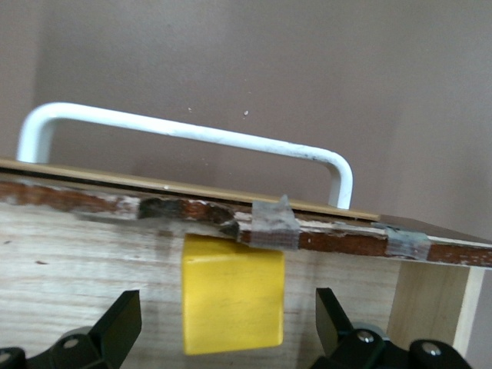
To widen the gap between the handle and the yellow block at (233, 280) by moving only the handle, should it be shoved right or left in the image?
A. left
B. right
A. left

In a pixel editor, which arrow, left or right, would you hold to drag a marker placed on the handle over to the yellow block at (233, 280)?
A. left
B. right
B. right

